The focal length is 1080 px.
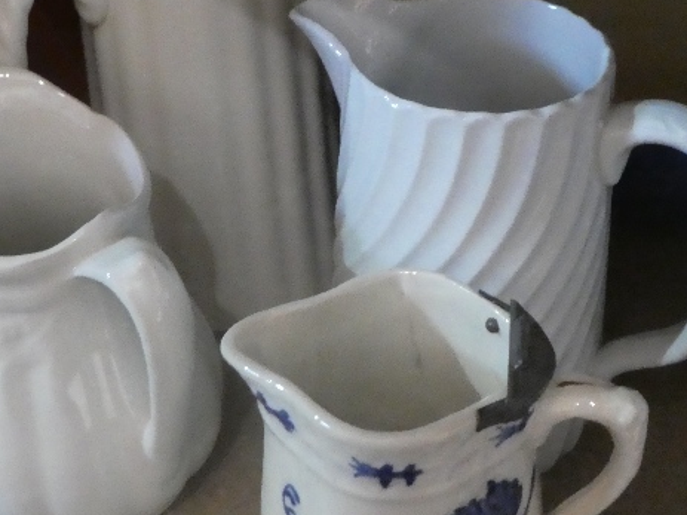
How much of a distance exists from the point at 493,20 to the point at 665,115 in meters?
0.10

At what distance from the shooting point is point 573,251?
1.46 ft

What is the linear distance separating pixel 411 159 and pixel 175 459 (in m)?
0.17

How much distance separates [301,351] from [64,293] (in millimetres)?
97

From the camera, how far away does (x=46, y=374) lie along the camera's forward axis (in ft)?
1.46

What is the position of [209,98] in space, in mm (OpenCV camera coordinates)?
(-63, -76, 517)

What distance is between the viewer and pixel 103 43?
0.51 m

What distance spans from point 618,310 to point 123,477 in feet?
1.02

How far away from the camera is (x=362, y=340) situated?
1.40 feet

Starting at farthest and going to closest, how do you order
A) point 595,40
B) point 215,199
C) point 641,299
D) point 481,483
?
point 641,299, point 215,199, point 595,40, point 481,483

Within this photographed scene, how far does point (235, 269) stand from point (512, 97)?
17 centimetres

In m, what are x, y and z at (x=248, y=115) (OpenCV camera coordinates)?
(-0.05, -0.07, 0.53)

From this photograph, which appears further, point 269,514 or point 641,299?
point 641,299

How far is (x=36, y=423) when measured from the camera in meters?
0.45

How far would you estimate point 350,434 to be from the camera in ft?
1.15

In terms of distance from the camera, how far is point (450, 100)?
51 cm

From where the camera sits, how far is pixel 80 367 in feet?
1.48

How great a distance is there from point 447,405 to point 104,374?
144 millimetres

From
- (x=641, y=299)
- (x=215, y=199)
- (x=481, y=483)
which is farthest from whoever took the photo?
(x=641, y=299)

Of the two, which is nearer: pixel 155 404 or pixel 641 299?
pixel 155 404

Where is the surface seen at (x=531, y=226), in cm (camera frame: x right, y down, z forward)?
(8, -1, 43)

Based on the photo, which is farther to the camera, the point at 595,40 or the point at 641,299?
the point at 641,299

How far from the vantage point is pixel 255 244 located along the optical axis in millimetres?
563
